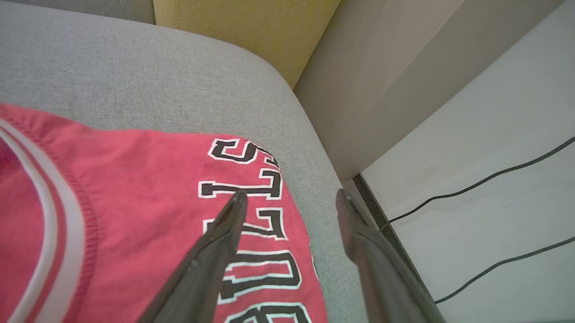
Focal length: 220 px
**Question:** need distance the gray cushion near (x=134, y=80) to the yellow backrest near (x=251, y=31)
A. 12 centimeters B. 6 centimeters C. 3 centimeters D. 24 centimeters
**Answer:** D

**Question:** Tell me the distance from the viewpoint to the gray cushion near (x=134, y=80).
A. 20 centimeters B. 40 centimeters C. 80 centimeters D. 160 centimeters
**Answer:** A

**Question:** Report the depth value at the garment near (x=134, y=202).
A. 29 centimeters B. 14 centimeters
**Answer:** B

